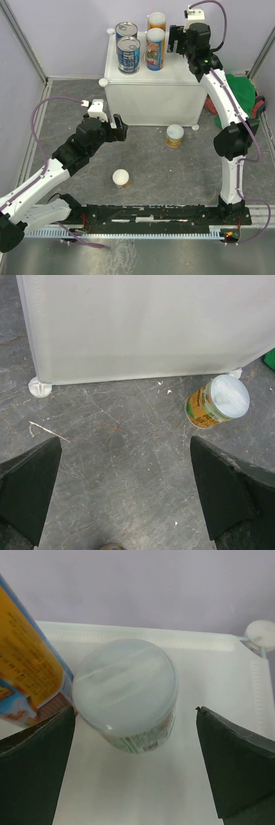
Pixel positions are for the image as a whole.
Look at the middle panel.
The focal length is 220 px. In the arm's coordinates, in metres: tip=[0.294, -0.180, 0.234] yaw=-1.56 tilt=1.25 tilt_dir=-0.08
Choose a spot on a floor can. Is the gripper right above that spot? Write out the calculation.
Floor can: pixel (217, 401)
Spot straight below the gripper: (86, 472)
Error right in the picture: about 0.191 m
Error up in the picture: about 0.105 m
Picture right, in the arm's axes = (cos(yaw), sin(yaw)) = (cos(-1.56), sin(-1.56)) = (0.011, -1.000)
Picture up, in the arm's axes = (-sin(yaw), cos(yaw)) = (1.000, 0.011)
Move = error right * picture right + error up * picture up = 0.191 * (0.011, -1.000) + 0.105 * (1.000, 0.011) = (0.107, -0.190) m
Goal = tip + move = (0.294, -0.180) + (0.107, -0.190) = (0.401, -0.370) m
Distance to move = sqrt(0.107^2 + (-0.190)^2) = 0.218 m
Lined up (within 0.02 m)? 0.218 >= 0.02, so no
